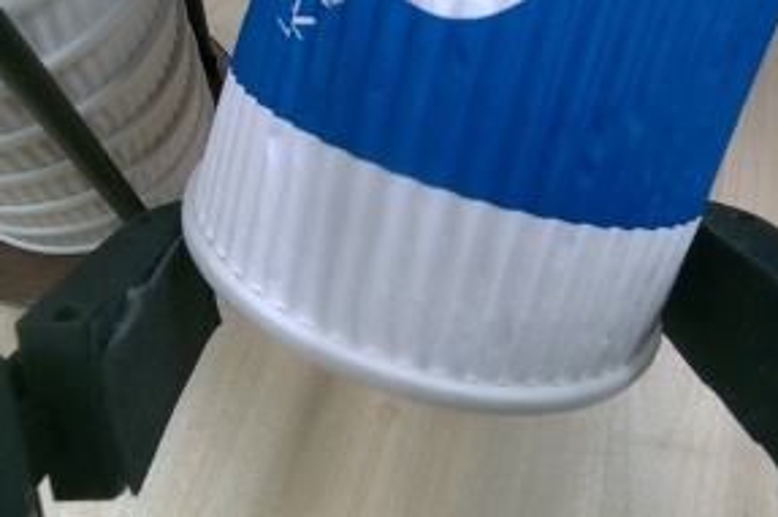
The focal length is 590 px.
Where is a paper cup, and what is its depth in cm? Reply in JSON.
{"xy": [505, 33], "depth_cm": 6.0}
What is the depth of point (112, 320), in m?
0.065
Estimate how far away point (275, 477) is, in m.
0.160
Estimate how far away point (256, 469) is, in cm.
16.0
